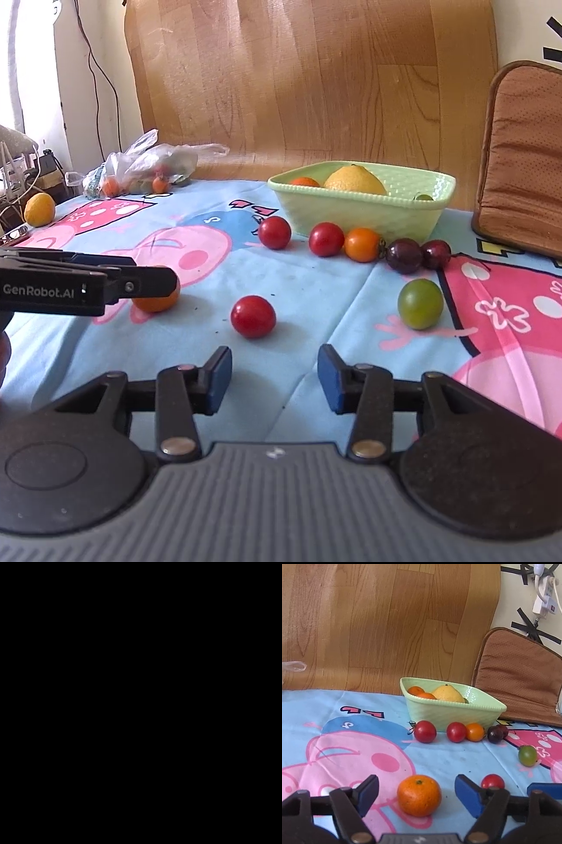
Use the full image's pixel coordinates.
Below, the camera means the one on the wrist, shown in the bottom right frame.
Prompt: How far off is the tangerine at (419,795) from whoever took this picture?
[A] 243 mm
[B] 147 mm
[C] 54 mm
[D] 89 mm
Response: B

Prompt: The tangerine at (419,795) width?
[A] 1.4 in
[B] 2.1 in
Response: A

